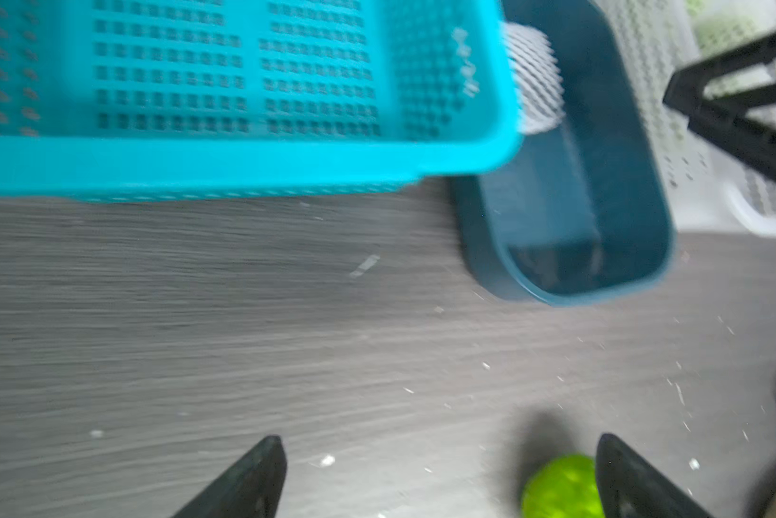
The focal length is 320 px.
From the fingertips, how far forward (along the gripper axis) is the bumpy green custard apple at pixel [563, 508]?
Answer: 47 mm
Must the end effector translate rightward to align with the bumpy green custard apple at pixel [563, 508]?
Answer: Yes
